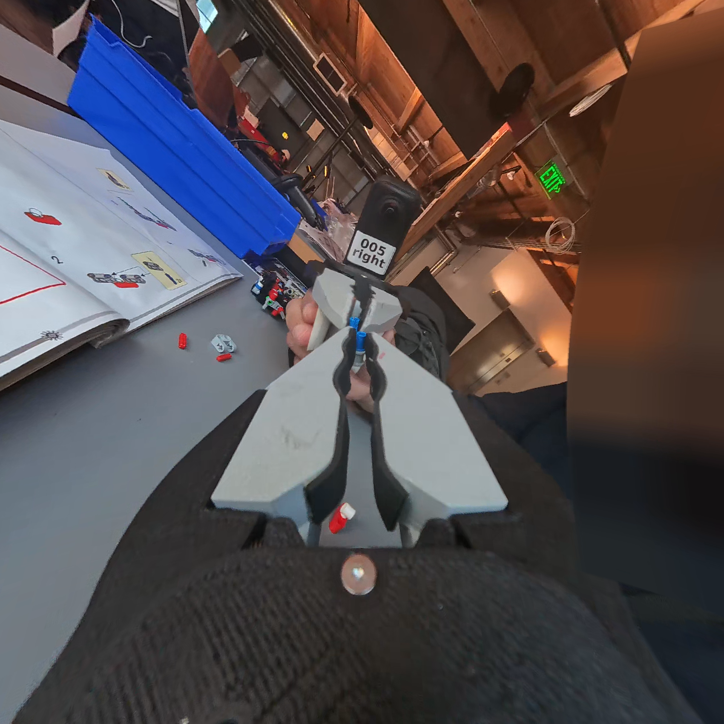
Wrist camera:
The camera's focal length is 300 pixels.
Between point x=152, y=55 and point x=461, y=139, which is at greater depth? point x=461, y=139
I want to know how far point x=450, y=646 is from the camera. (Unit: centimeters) 4.2 cm
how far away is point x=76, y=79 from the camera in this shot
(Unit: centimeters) 36.8 cm
